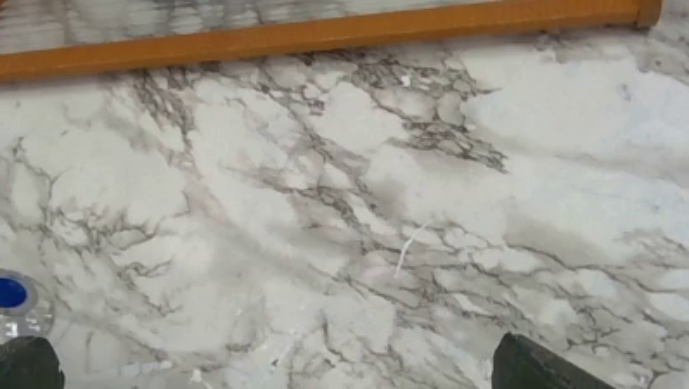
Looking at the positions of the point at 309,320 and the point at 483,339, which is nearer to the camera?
the point at 483,339

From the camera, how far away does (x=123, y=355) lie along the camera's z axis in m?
0.43

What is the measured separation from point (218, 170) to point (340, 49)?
11.4 cm

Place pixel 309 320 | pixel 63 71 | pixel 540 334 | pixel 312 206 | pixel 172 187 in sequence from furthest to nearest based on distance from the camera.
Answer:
pixel 63 71, pixel 172 187, pixel 312 206, pixel 309 320, pixel 540 334

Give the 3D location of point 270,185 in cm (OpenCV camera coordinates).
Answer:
(-4.6, -0.5, 46.5)

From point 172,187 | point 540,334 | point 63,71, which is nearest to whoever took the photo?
point 540,334

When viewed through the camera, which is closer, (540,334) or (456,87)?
(540,334)

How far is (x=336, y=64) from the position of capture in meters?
0.50

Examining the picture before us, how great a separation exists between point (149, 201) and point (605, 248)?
10.78 inches

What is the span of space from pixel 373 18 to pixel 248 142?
0.11m

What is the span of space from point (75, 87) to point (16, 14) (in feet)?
0.35

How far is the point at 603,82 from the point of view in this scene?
452 millimetres

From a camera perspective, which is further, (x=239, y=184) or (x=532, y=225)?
(x=239, y=184)

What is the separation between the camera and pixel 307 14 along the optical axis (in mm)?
526

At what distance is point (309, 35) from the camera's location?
0.49 metres

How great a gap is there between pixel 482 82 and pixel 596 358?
182mm

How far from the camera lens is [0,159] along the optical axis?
52.4cm

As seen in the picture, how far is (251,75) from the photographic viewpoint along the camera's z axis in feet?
1.68

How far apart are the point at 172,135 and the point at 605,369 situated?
303 mm

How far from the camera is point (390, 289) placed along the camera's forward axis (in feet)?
1.36

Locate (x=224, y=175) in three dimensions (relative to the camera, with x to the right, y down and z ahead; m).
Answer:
(-0.077, -0.012, 0.476)

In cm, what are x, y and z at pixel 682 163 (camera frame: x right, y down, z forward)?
(18.1, -1.6, 41.6)

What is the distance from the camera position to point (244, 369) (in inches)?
16.12
